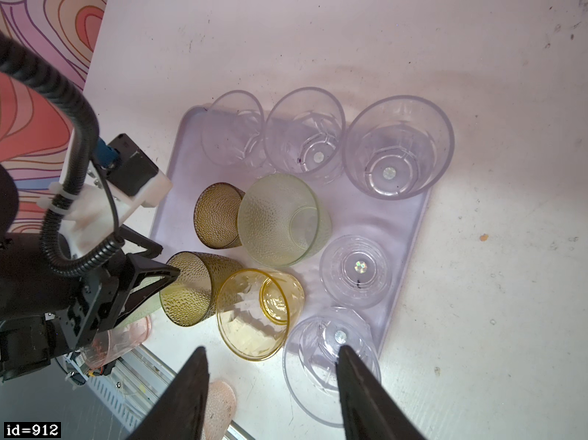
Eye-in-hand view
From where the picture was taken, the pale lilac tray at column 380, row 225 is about 296 mm away.
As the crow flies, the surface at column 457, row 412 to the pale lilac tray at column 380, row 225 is 186 mm.
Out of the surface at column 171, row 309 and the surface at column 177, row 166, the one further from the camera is the surface at column 177, row 166.
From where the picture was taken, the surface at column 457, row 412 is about 261 mm away.
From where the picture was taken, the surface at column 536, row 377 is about 247 mm away.
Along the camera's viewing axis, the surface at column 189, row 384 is 71 mm out.
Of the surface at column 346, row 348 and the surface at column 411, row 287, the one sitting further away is the surface at column 411, row 287.
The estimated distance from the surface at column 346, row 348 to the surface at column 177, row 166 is 405 mm.
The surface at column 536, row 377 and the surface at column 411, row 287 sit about 115 mm from each other.
